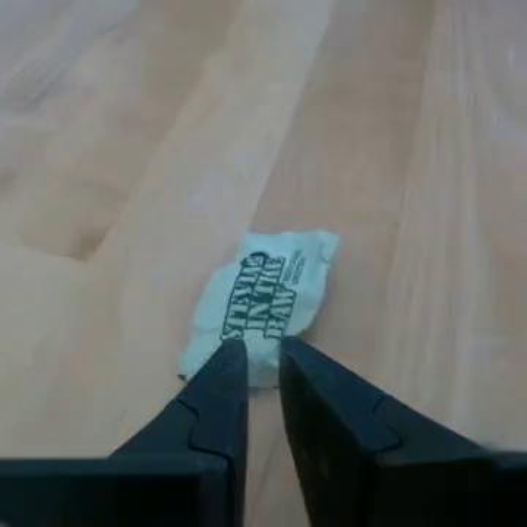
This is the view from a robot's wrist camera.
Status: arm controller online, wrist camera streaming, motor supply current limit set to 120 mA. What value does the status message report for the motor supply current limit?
The reported motor supply current limit is 120 mA.

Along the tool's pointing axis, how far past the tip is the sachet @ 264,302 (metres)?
0.03 m

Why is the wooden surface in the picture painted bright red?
The wooden surface is not bright red; it is a light, pale brown.

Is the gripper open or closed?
The gripper is slightly open, with a narrow gap between its fingertips.

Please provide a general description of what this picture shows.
The picture shows a small, pale paper packet with dark printed lettering lying on a light wooden surface, with two dark gripper fingers in the foreground.

